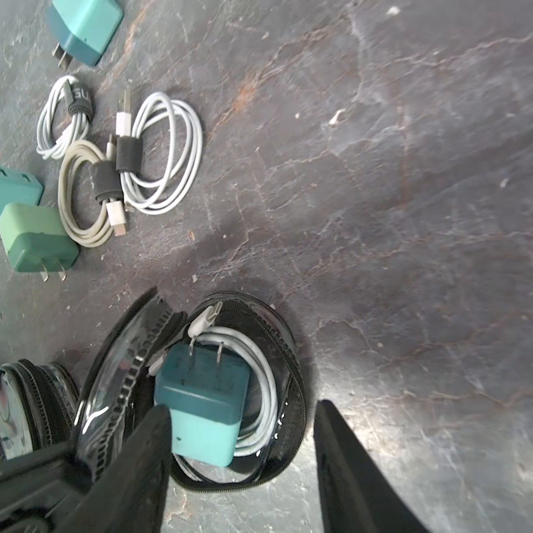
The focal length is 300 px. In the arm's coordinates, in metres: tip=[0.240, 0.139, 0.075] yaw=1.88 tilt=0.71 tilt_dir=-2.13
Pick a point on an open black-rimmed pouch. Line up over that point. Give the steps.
Open black-rimmed pouch: pixel (285, 369)
Where the gripper would land: (298, 376)
Error right in the image ≈ -0.007 m
Error up in the image ≈ 0.002 m
Image right, in the arm's axes = (cos(yaw), sin(yaw)) = (cos(1.88), sin(1.88)) = (-0.304, 0.953)
Image up, in the arm's axes = (-sin(yaw), cos(yaw)) = (-0.953, -0.304)
Move = error right · image right + error up · image up = -0.007 · (-0.304, 0.953) + 0.002 · (-0.953, -0.304) = (0.000, -0.007) m
New position = tip + move = (0.240, 0.139) + (0.000, -0.007) = (0.240, 0.132) m
Distance to move = √(0.000² + (-0.007)²) = 0.007 m
Lined up before moving (within 0.02 m)? 0.007 < 0.02, so yes
